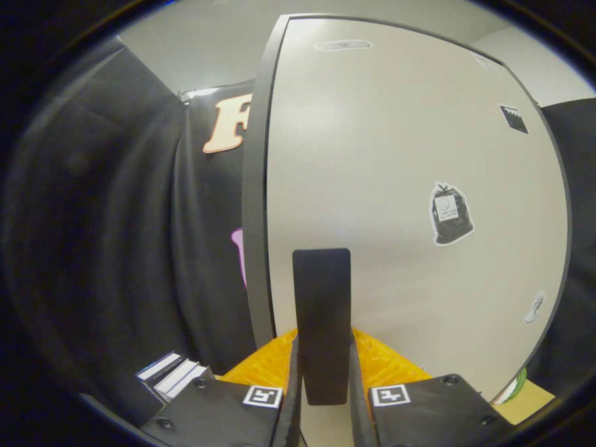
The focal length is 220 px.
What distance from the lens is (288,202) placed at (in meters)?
0.141

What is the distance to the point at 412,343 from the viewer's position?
12.8 centimetres

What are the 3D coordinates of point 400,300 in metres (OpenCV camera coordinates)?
(0.069, 0.060, 0.131)

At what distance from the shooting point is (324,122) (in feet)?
0.475

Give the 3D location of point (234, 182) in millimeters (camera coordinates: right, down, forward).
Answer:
(-206, -152, 686)

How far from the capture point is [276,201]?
5.56 inches

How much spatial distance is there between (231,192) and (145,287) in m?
0.468

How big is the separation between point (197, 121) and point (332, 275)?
0.944 m

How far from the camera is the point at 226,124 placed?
718 millimetres

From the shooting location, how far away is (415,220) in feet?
0.432

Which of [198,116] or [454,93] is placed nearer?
[454,93]

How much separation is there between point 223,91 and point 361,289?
1028 millimetres

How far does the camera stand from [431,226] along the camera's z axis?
130 millimetres

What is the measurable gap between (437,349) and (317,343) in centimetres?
11.2

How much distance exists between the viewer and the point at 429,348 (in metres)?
0.126

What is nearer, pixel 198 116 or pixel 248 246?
pixel 248 246

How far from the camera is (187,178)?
28.67 inches

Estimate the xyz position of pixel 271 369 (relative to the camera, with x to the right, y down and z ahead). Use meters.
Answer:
(-0.015, 0.076, 0.081)

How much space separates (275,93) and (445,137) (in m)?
0.141

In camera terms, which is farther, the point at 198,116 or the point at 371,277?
the point at 198,116

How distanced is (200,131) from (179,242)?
19.14 inches
